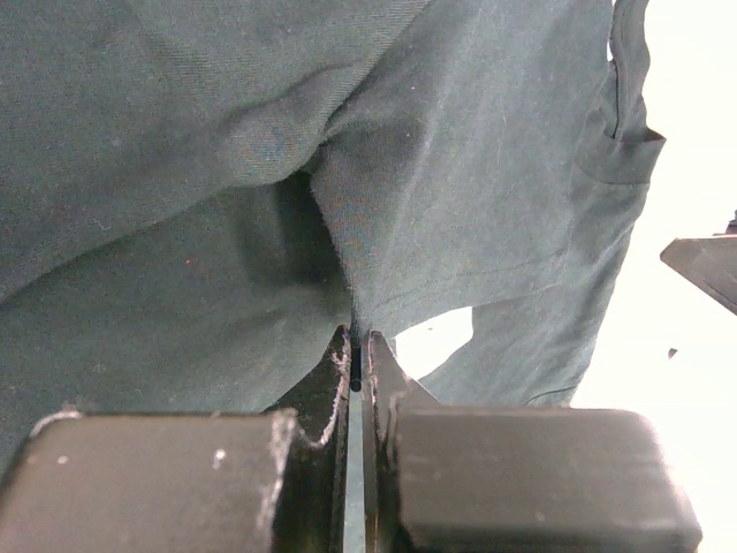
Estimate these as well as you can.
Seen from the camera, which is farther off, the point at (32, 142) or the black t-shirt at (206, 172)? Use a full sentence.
From the camera's viewpoint, the farther of the point at (32, 142) and the black t-shirt at (206, 172) is the black t-shirt at (206, 172).

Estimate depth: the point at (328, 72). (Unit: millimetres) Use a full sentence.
The z-distance from the camera to the point at (328, 72) is 136 millimetres.

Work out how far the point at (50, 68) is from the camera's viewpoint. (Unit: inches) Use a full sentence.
Relative to the camera, the point at (50, 68) sits at a depth of 3.8 inches.

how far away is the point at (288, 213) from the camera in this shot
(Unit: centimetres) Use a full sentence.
The point at (288, 213) has a depth from the camera of 14.7 centimetres.

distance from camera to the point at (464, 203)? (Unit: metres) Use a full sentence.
The point at (464, 203) has a depth from the camera of 0.195 metres.

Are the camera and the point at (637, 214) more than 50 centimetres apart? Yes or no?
No

